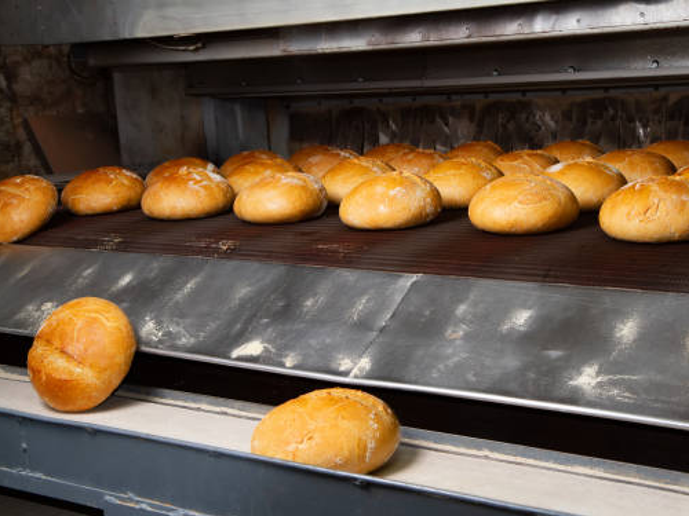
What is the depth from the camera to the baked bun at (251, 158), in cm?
305.2
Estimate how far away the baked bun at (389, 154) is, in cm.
312.1
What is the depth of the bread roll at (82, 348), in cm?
164.5
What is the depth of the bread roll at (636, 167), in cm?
247.3
